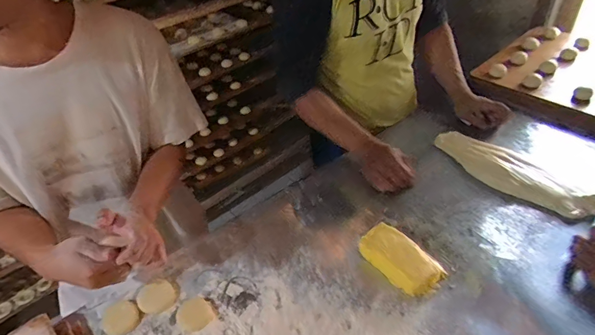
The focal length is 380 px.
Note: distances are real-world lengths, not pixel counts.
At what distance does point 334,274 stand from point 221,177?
1.248 metres

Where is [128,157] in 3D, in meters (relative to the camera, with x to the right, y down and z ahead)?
(-0.336, -0.021, 0.760)

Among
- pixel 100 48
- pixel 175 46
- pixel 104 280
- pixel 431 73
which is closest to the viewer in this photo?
pixel 104 280

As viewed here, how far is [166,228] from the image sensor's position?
2.911ft

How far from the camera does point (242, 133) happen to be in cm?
192.0

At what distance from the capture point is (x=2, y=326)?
143.2cm

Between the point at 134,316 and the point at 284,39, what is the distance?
124.3 centimetres

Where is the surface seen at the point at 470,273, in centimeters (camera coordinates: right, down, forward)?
(30.2, 18.6, 67.1)

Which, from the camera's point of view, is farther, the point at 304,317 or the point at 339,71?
the point at 339,71

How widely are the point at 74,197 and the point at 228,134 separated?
3.951ft

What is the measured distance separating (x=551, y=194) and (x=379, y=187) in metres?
0.336

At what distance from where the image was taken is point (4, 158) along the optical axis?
0.655 meters

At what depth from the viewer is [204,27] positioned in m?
1.673

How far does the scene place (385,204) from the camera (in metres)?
0.815

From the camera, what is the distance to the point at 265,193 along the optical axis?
1.294m

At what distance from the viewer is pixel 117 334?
2.101ft

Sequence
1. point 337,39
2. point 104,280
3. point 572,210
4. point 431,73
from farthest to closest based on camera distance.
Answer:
point 431,73 > point 337,39 > point 572,210 > point 104,280

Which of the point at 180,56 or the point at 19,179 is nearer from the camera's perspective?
the point at 19,179

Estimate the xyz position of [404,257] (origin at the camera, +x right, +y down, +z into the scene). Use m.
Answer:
(0.187, 0.158, 0.671)

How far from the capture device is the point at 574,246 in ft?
2.155

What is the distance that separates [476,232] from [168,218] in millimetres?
656

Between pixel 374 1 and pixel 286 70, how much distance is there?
2.914 feet

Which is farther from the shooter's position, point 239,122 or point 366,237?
point 239,122
